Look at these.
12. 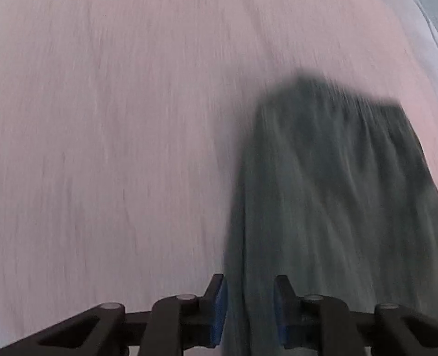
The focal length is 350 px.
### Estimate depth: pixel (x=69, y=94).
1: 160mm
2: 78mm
1

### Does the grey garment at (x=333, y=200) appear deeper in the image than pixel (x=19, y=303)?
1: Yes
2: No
1

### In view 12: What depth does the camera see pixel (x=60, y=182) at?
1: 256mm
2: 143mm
2

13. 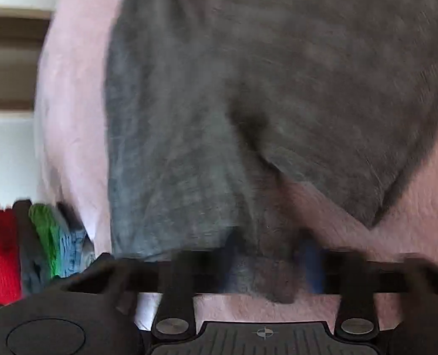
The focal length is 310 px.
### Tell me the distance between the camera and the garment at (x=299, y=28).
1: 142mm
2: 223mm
1

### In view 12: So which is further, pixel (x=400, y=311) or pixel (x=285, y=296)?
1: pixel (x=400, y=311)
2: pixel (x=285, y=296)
2

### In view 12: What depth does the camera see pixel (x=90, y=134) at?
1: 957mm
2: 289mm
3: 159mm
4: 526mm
3

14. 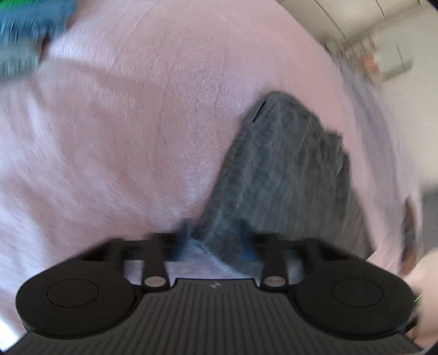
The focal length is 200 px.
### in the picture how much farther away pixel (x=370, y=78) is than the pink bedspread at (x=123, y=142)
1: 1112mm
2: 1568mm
1

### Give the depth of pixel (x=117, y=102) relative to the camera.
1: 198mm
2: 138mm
2

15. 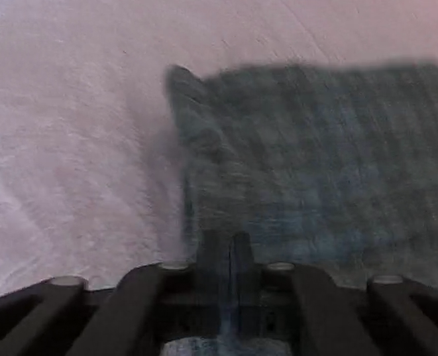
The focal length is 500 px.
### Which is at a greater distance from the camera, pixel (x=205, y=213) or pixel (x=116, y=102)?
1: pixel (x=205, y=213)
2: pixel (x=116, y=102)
2

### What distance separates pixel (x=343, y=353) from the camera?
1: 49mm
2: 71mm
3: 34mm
2

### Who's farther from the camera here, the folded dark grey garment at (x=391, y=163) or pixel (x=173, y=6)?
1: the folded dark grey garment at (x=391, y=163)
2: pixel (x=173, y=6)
2

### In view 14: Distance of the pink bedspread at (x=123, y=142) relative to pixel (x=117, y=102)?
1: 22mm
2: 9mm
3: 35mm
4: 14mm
3

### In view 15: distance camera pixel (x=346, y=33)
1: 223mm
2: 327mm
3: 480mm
2

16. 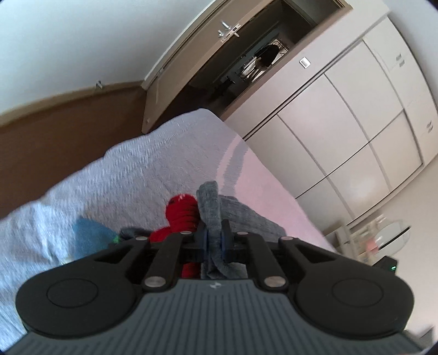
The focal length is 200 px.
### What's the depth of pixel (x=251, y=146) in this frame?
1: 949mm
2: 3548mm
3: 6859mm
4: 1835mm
4

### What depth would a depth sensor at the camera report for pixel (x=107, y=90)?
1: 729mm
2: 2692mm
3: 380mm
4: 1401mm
4

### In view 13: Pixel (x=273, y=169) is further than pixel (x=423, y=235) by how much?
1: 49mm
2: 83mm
1

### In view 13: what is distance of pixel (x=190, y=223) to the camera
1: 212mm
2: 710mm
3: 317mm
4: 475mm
1

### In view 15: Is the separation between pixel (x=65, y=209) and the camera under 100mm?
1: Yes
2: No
2

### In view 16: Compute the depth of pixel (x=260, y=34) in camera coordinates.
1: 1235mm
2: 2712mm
2

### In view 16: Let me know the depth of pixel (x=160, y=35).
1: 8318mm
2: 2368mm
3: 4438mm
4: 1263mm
4

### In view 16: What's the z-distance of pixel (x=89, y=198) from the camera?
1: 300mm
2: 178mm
1

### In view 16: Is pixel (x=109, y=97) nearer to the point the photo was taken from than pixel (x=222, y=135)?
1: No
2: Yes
1

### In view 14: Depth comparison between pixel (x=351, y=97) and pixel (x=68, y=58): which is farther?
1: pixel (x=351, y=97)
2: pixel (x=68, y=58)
1

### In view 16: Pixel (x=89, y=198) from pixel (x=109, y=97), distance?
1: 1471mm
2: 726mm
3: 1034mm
1

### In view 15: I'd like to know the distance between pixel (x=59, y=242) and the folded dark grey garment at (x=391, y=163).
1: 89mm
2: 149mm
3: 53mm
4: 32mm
2

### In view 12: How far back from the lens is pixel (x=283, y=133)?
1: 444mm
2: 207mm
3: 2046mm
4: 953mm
2

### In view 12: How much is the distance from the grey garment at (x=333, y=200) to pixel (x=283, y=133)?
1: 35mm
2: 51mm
2

